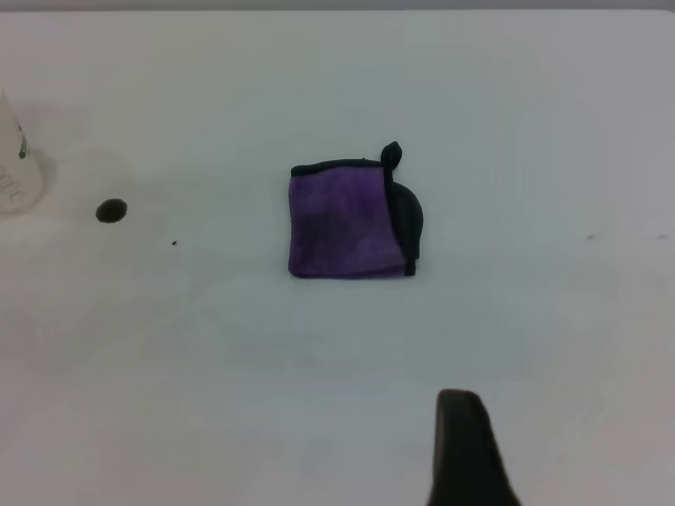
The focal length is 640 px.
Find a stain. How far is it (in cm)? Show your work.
Position in the image: (111, 211)
Edge pixels: (96, 211), (126, 211)
Apparent size = 126 − 96 = 30 px
True size ≈ 2.8 cm
Distance from the camera = focal length × true size / apparent size = 640 × 2.8 / 30 = 59.7 cm
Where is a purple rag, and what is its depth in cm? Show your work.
Position in the image: (354, 220)
Edge pixels: (290, 210), (421, 210)
Apparent size = 421 − 290 = 131 px
True size ≈ 12.0 cm
Distance from the camera = focal length × true size / apparent size = 640 × 12.0 / 131 = 58.6 cm
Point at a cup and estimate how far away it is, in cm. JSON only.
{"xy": [22, 178], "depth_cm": 59.0}
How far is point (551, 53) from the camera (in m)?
0.70
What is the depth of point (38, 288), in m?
0.57
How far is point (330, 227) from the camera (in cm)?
57.8
